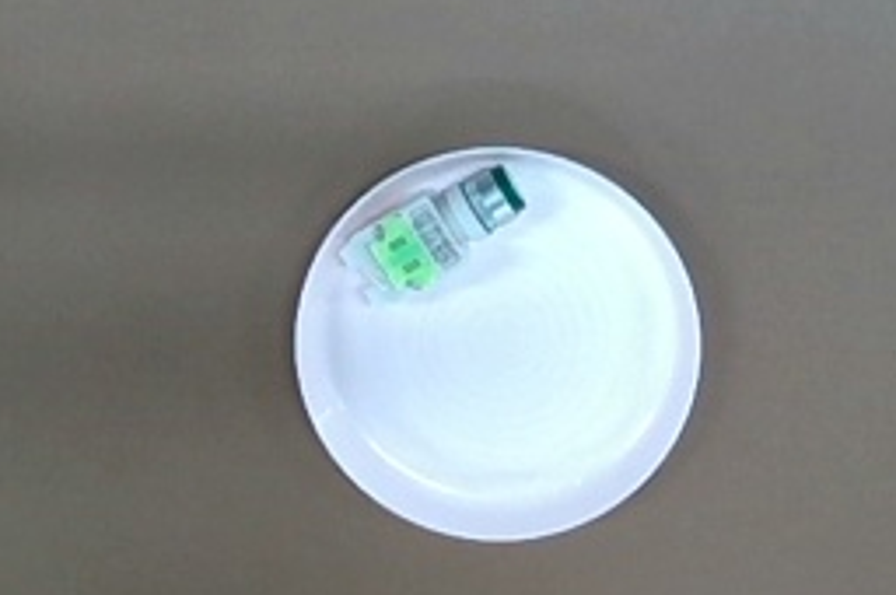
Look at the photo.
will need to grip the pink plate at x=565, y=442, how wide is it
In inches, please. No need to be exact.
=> 7
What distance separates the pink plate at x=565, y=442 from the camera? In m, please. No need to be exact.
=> 0.64
